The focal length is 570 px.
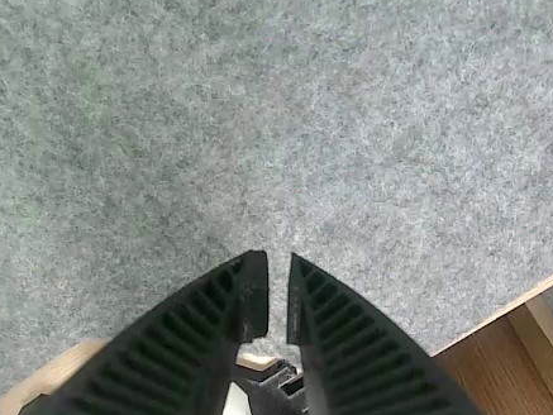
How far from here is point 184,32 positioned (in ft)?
0.633

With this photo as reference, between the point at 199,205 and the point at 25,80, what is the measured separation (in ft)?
0.245

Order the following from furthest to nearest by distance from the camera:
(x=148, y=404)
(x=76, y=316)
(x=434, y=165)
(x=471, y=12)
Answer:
(x=76, y=316), (x=434, y=165), (x=471, y=12), (x=148, y=404)

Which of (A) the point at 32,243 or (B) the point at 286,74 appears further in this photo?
(A) the point at 32,243

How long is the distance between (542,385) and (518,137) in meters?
0.209

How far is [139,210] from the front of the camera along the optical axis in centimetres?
22.2

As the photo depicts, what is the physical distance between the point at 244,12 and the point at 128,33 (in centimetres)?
4.0

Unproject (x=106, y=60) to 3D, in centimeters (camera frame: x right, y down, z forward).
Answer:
(-5.8, -5.1, 19.8)

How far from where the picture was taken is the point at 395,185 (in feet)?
0.700

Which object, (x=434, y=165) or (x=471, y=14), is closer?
(x=471, y=14)

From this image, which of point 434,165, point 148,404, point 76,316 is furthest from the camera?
point 76,316

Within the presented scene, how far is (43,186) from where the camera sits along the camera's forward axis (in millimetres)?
219

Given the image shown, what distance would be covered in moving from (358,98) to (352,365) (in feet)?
0.402

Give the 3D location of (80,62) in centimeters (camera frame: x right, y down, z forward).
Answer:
(-6.7, -5.0, 19.8)

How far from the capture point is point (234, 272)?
0.127m

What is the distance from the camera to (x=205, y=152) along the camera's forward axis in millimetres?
210

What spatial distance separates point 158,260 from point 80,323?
0.144ft

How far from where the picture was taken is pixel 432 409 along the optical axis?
87 millimetres

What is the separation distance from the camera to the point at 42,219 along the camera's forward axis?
224 millimetres

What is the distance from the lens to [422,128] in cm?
20.4

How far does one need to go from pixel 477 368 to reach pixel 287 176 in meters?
0.255

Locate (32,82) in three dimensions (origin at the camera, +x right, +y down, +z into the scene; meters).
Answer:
(-0.085, -0.044, 0.203)

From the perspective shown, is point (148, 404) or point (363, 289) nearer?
point (148, 404)
